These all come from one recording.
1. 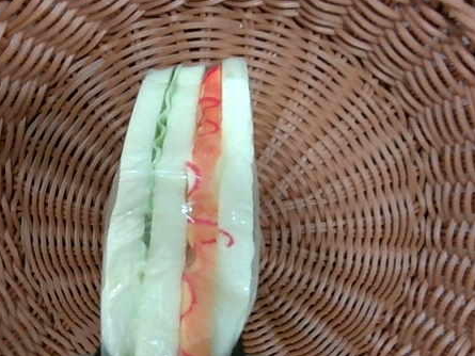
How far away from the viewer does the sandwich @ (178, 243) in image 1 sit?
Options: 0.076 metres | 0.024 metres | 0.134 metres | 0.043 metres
0.134 metres
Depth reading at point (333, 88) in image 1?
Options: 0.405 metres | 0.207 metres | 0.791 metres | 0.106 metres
0.207 metres
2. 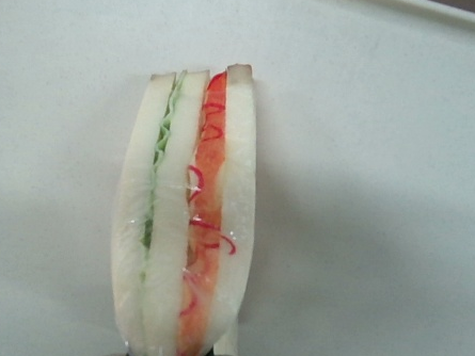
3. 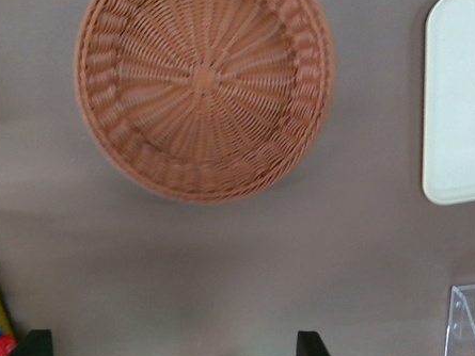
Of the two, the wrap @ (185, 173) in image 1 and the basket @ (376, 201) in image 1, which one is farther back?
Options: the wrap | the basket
the basket
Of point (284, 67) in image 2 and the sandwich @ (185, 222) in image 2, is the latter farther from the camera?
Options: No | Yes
No
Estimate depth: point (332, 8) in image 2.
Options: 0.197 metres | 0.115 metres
0.197 metres
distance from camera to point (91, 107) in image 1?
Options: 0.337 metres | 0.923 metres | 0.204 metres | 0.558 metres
0.204 metres
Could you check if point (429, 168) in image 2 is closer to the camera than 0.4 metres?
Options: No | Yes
Yes
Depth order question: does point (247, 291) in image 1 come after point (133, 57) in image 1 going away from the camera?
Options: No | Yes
No
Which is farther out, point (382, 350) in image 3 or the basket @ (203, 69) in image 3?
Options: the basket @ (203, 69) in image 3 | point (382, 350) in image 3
point (382, 350) in image 3
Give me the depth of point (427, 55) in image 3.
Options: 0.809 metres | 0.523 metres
0.523 metres
